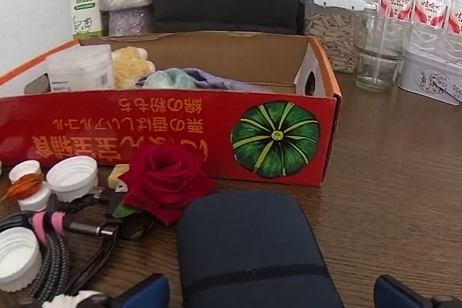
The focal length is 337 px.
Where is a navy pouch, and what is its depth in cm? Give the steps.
Location: (255, 251)
Edge pixels: (181, 290), (331, 277)
Size in the image = sqrt((331 - 181)**2 + (290 - 277)**2) = 151 px
Physical size ~ 6.7 cm
Depth = focal length * physical size / size in the image = 337 * 6.7 / 151 = 15.0 cm
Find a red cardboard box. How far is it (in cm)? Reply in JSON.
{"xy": [156, 129], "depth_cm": 21.9}
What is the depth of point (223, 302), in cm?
13.1
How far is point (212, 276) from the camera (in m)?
0.14
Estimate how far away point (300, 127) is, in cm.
21.8
